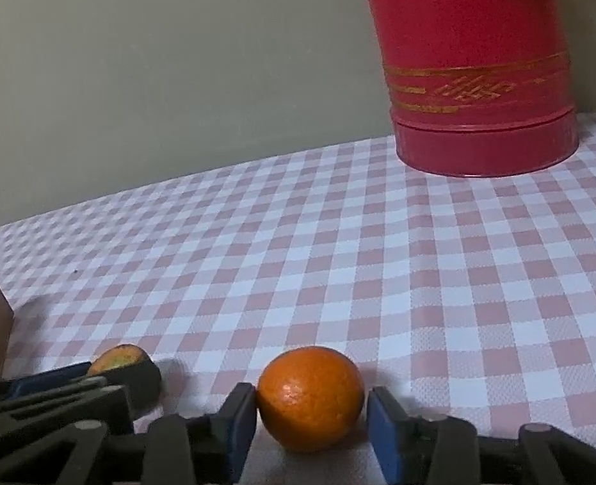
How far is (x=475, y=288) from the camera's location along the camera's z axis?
21.4cm

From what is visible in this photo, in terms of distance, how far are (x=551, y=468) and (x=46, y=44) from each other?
59.8 cm

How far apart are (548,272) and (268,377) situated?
0.493 feet

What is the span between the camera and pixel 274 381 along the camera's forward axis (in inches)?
5.39

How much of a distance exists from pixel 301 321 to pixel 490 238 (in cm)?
11.4

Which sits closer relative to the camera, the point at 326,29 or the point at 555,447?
the point at 555,447

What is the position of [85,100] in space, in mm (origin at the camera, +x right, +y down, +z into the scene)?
(-248, -170, 504)

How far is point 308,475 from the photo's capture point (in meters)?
0.15

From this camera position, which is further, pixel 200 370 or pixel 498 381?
pixel 200 370

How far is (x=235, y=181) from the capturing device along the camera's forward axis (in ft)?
1.40

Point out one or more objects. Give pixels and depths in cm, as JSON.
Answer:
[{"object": "round orange mandarin", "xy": [310, 398], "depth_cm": 13.1}]

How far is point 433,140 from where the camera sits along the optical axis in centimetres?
32.3

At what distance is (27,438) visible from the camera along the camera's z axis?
0.10 meters

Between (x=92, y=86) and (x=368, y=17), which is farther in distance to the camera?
(x=92, y=86)

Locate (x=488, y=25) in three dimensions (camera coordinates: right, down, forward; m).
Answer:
(0.118, -0.139, 0.263)

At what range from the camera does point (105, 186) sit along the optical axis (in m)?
0.56

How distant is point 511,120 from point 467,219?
0.271 ft

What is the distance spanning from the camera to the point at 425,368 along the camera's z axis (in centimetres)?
18.1
